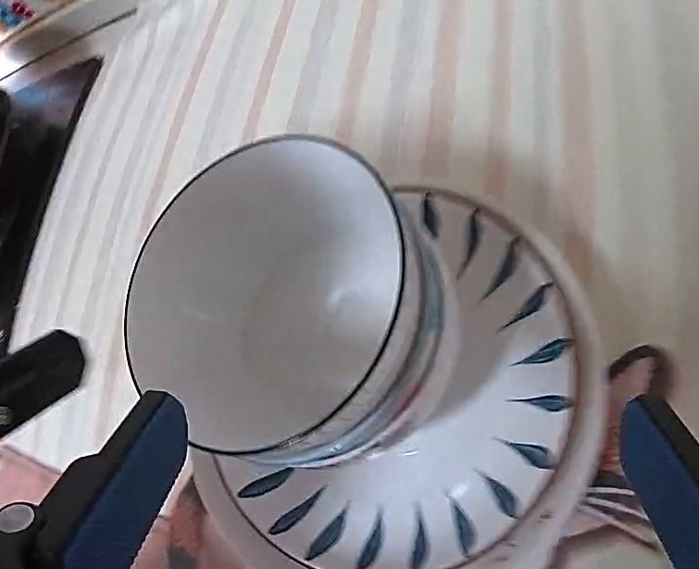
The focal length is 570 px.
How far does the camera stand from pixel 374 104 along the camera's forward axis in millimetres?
337

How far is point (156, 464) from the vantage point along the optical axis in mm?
98

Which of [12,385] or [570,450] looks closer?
[12,385]

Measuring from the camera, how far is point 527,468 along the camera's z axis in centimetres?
20.2

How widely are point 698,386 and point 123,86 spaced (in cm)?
50.7

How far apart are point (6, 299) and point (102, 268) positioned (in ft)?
0.463

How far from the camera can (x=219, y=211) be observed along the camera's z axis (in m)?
0.208

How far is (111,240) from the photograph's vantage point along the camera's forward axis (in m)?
0.413

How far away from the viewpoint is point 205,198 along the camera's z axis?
8.17 inches

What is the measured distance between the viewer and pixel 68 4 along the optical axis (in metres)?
0.540

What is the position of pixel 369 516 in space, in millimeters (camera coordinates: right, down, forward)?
(7, 99, 231)

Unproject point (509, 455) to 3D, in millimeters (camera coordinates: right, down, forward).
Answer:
(61, 68, 211)

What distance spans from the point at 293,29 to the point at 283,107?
0.242 ft

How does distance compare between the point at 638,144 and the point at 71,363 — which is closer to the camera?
the point at 71,363

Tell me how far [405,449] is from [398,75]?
0.224m

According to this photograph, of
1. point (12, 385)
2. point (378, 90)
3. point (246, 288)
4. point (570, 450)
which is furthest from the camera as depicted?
point (378, 90)

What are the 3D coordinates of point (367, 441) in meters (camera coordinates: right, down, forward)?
(0.005, 0.051, 0.180)

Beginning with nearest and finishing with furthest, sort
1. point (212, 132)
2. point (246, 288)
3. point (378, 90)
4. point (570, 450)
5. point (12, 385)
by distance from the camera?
point (12, 385)
point (570, 450)
point (246, 288)
point (378, 90)
point (212, 132)

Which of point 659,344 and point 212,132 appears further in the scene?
point 212,132

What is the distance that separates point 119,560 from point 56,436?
1.168 feet

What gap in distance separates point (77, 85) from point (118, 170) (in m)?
0.173

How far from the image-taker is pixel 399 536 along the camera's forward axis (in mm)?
221

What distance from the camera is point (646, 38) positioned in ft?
0.879
